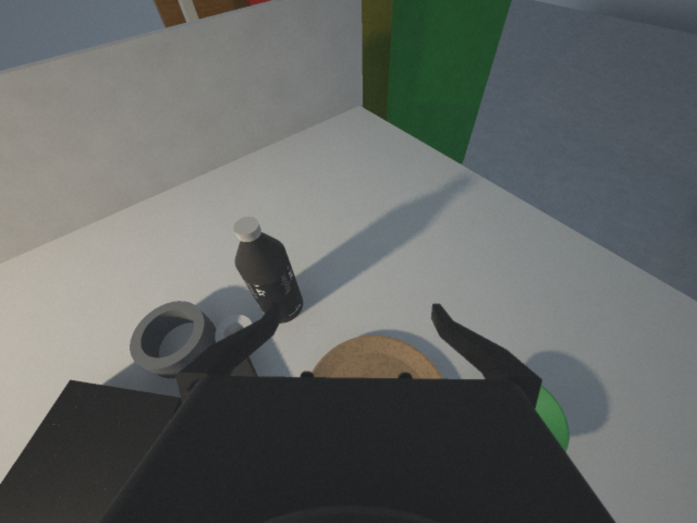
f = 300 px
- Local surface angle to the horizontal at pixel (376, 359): 1 degree
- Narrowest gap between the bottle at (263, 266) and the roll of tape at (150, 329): 81 mm
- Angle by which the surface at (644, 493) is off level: 0 degrees
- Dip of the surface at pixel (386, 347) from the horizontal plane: 27 degrees
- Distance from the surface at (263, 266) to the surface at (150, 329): 234 mm
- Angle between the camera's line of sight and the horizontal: 54 degrees
